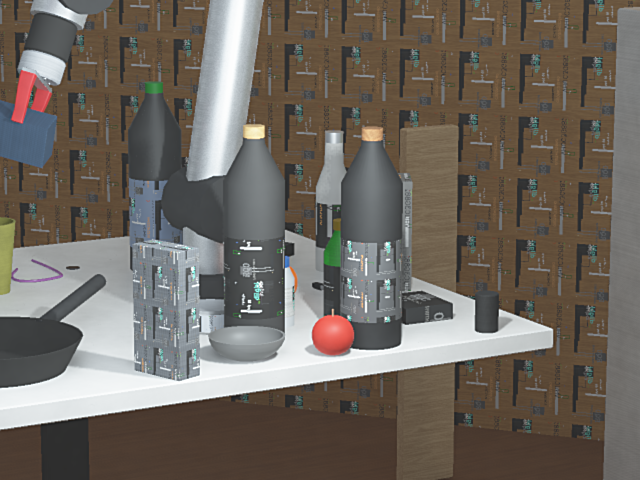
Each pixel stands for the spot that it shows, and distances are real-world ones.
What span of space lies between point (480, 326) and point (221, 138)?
1.694 feet

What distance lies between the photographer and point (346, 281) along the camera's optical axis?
2.925m

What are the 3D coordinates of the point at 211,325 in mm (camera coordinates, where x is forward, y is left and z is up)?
(3006, 158, -124)

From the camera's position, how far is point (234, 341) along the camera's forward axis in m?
2.924

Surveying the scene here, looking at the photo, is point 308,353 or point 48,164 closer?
point 308,353

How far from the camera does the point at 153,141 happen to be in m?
3.362

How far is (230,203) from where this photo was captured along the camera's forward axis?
291.8 cm

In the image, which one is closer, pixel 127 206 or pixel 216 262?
pixel 216 262

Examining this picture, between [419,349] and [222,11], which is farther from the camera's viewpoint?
[222,11]

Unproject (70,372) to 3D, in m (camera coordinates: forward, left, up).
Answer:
(2.810, 0.339, -0.180)

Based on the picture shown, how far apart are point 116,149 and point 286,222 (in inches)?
21.30

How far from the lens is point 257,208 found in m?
2.906

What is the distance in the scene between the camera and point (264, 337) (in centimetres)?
292.5

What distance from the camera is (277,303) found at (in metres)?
2.949

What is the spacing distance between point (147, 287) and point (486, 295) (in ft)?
1.735

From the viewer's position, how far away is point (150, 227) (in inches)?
133.53

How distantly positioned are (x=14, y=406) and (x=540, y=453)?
291.6cm
